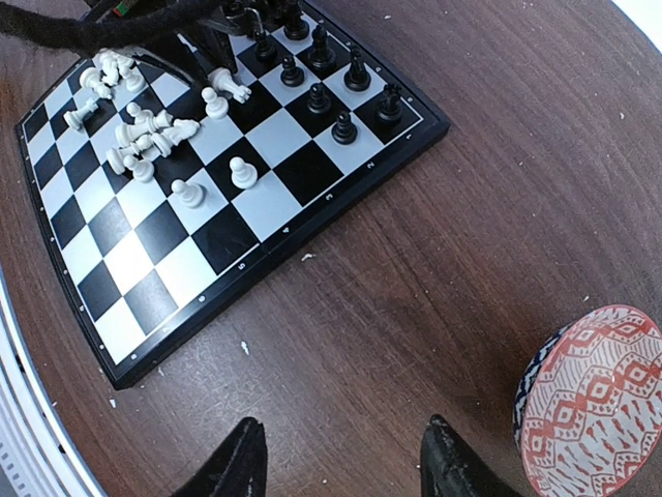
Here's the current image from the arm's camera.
* **real distance pixel (61, 202) to pixel (196, 430):** 20 cm
* **pixel (547, 468) distance from viewpoint:** 14 cm
* **pixel (226, 44) to pixel (520, 132) dist:** 21 cm
* **pixel (154, 177) camera range:** 21 cm
* **pixel (196, 430) depth value:** 20 cm
* **camera range to pixel (513, 333):** 20 cm
